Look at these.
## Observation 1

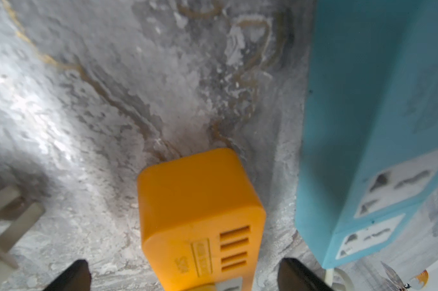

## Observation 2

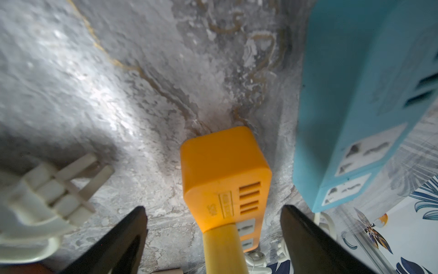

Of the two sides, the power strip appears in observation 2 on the right.
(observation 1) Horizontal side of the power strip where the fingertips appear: left
